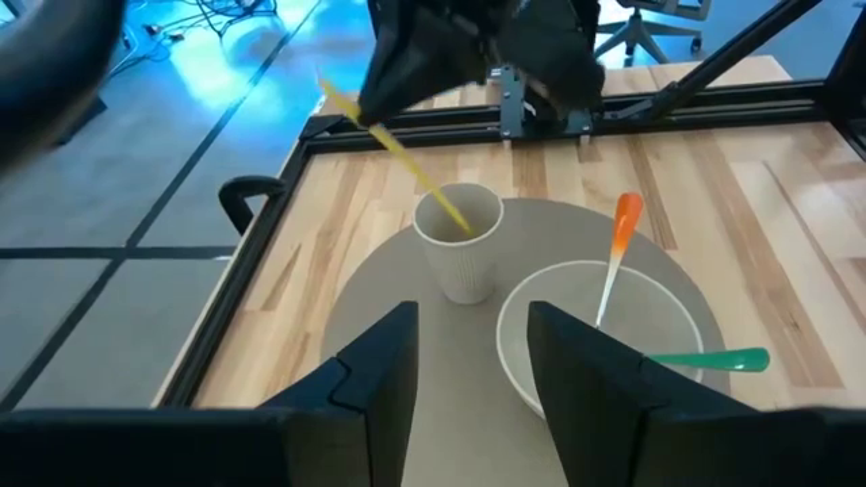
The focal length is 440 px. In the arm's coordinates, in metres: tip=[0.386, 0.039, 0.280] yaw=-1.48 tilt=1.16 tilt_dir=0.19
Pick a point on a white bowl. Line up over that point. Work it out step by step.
White bowl: pixel (650, 305)
Going straight down, the gripper lands: below the picture
Error right in the picture: about 0.122 m
Error up in the picture: about 0.164 m
Picture right, in the arm's axes = (cos(yaw), sin(yaw)) = (cos(-1.48), sin(-1.48)) = (0.091, -0.996)
Picture up, in the arm's axes = (-sin(yaw), cos(yaw)) = (0.996, 0.091)
Move = error right * picture right + error up * picture up = 0.122 * (0.091, -0.996) + 0.164 * (0.996, 0.091) = (0.174, -0.107) m
Target = tip + move = (0.386, 0.039) + (0.174, -0.107) = (0.560, -0.068) m
Distance to move = sqrt(0.174^2 + (-0.107)^2) = 0.204 m
Lined up before the move (within 0.02 m)? 0.204 >= 0.02, so no
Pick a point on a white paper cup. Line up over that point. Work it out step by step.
White paper cup: pixel (460, 246)
Going straight down, the gripper lands: below the picture
Error right in the picture: about -0.027 m
Error up in the picture: about 0.208 m
Picture right, in the arm's axes = (cos(yaw), sin(yaw)) = (cos(-1.48), sin(-1.48)) = (0.091, -0.996)
Picture up, in the arm's axes = (-sin(yaw), cos(yaw)) = (0.996, 0.091)
Move = error right * picture right + error up * picture up = -0.027 * (0.091, -0.996) + 0.208 * (0.996, 0.091) = (0.205, 0.046) m
Target = tip + move = (0.386, 0.039) + (0.205, 0.046) = (0.591, 0.085) m
Distance to move = sqrt(0.205^2 + 0.046^2) = 0.210 m
Lined up before the move (within 0.02 m)? 0.210 >= 0.02, so no
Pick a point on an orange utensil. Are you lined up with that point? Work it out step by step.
Orange utensil: pixel (619, 250)
Going straight down, the gripper lands: below the picture
Error right in the picture: about 0.106 m
Error up in the picture: about 0.204 m
Picture right, in the arm's axes = (cos(yaw), sin(yaw)) = (cos(-1.48), sin(-1.48)) = (0.091, -0.996)
Picture up, in the arm's axes = (-sin(yaw), cos(yaw)) = (0.996, 0.091)
Move = error right * picture right + error up * picture up = 0.106 * (0.091, -0.996) + 0.204 * (0.996, 0.091) = (0.213, -0.087) m
Target = tip + move = (0.386, 0.039) + (0.213, -0.087) = (0.599, -0.048) m
Distance to move = sqrt(0.213^2 + (-0.087)^2) = 0.230 m
Lined up (within 0.02 m)? 0.230 >= 0.02, so no
